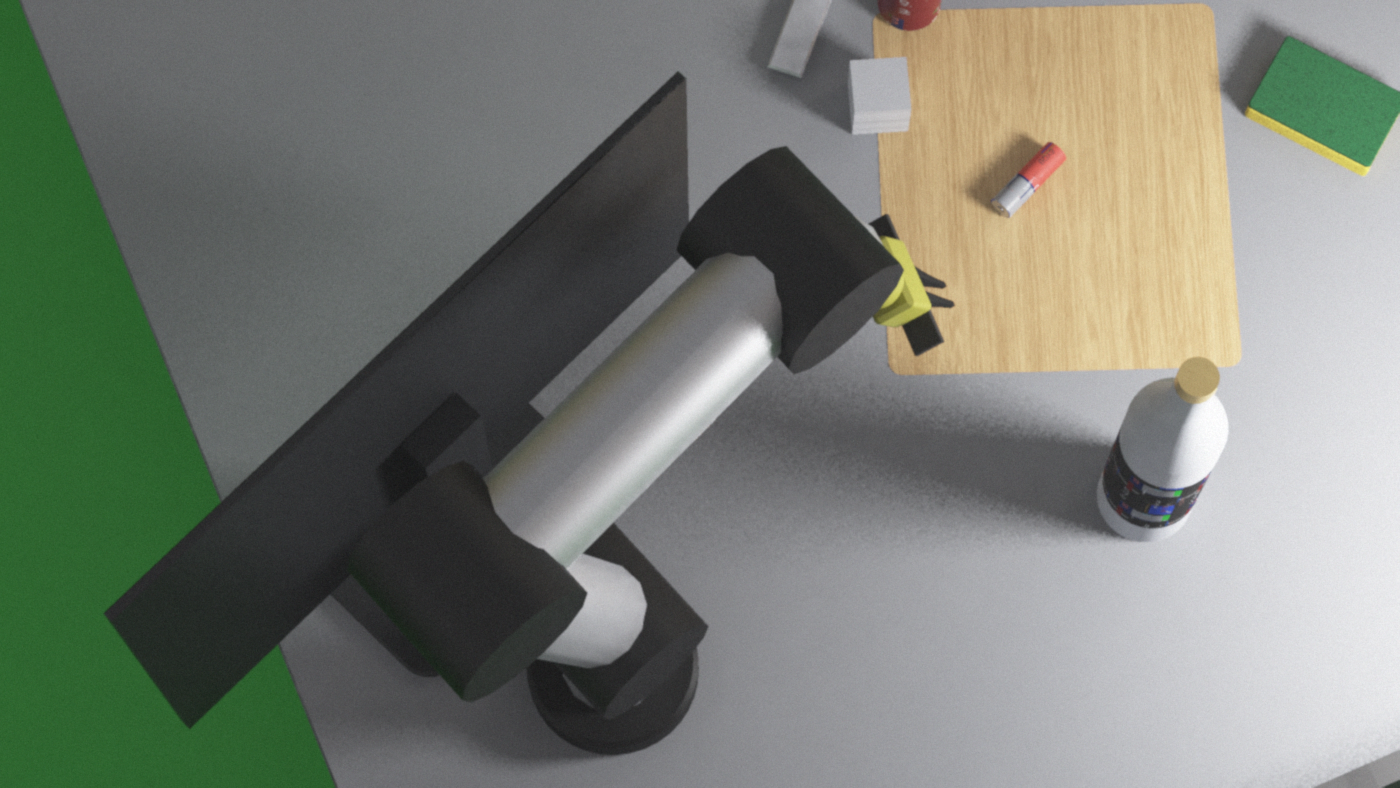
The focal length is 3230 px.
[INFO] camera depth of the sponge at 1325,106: 2.65 metres.
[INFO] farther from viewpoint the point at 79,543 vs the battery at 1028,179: The point at 79,543.
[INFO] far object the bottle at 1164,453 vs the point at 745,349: The bottle at 1164,453.
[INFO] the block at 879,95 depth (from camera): 2.63 metres.
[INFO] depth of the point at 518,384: 2.42 metres.
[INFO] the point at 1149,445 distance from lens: 2.37 metres.
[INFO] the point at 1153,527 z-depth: 2.52 metres.
